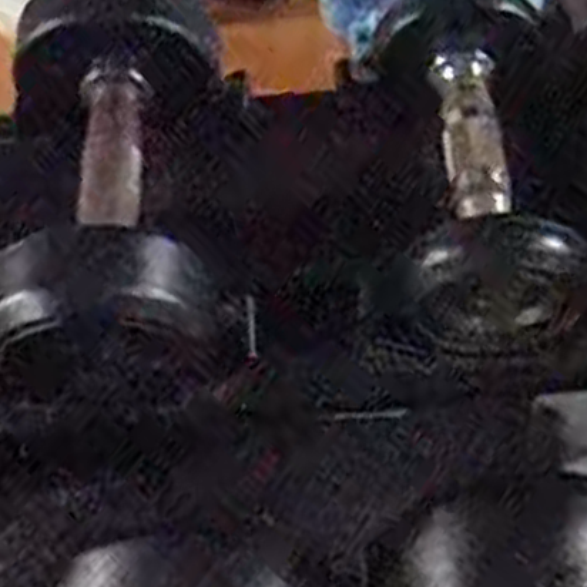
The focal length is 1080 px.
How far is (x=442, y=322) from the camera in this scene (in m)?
0.599

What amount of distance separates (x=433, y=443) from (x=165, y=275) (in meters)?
0.197

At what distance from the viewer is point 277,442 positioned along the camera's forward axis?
655mm

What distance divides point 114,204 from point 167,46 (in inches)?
3.90

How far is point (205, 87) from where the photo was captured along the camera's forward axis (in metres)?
0.634

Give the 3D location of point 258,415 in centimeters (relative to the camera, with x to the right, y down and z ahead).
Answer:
(-2.0, 7.1, 65.2)

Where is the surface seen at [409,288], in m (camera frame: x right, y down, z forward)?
(0.065, -0.003, 0.598)

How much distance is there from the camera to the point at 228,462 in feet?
2.174

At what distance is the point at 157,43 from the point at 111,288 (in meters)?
0.146

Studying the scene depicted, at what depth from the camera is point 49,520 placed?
0.693m

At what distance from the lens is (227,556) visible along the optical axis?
669mm

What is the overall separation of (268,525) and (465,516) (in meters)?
0.117

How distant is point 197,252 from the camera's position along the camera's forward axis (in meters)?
0.624

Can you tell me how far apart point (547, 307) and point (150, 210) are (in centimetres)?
23.1

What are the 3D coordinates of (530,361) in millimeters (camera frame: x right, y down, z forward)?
(131, 37, 594)

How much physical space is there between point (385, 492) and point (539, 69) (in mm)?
269

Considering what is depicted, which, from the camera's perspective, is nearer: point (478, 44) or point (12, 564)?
point (478, 44)

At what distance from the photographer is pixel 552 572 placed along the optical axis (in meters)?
0.643

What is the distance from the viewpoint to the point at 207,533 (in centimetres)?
67.0
